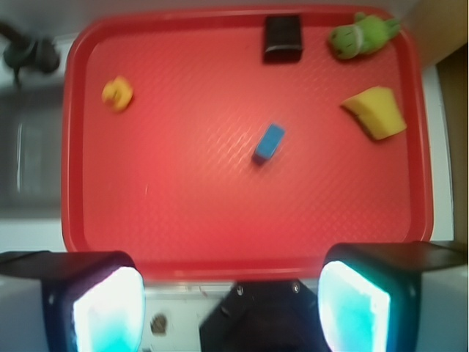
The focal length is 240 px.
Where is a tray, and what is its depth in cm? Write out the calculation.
Position in the image: (80, 220)
Edges: (62, 150), (427, 137)
Apparent span = √((427 − 62)² + (150 − 137)²) = 365 px
True span ≈ 41.9 cm
Distance from the camera = focal length × true span / apparent span = 240 × 41.9 / 365 = 27.6 cm
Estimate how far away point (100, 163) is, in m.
0.28
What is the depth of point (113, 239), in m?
0.28
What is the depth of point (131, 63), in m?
0.28
